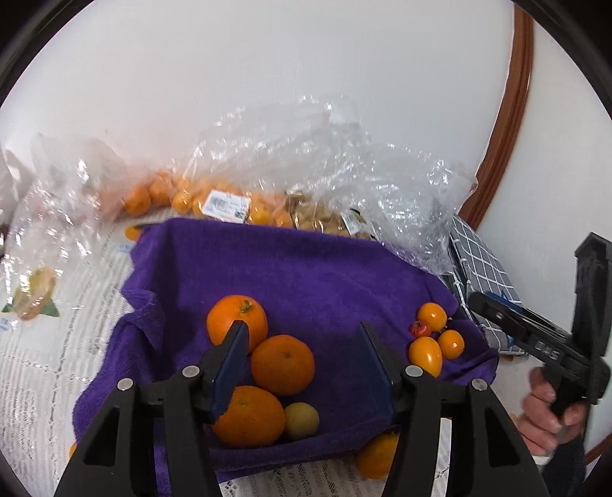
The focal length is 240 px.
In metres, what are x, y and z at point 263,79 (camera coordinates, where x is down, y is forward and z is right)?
(-0.293, 0.281, -0.062)

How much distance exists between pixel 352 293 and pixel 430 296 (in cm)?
11.9

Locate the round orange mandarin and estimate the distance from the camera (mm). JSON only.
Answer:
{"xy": [282, 364], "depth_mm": 132}

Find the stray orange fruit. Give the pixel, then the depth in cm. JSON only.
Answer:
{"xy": [376, 455], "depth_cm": 10.0}

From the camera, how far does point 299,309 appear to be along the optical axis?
212mm

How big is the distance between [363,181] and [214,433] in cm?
34.2

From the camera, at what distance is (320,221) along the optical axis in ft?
1.028

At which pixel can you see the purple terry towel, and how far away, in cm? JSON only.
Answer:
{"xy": [306, 267], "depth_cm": 26.3}

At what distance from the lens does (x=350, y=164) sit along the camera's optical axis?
32.5 cm

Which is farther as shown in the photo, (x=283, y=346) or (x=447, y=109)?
(x=447, y=109)

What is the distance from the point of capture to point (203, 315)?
0.171m

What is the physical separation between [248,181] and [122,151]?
0.241 m

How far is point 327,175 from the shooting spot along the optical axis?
33.3cm

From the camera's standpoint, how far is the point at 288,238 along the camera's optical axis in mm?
254

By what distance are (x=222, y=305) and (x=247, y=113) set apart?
26.2 centimetres

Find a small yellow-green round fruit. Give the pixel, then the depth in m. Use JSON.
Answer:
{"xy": [301, 421], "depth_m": 0.112}

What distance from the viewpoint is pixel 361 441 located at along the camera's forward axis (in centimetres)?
10.3

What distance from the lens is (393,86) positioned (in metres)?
0.329

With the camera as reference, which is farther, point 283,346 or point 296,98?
point 296,98

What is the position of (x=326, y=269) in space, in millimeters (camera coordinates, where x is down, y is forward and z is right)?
(5, 271, 28)

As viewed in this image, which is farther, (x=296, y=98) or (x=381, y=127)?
(x=381, y=127)

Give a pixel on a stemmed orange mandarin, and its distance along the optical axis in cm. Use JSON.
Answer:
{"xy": [224, 312], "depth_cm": 14.3}
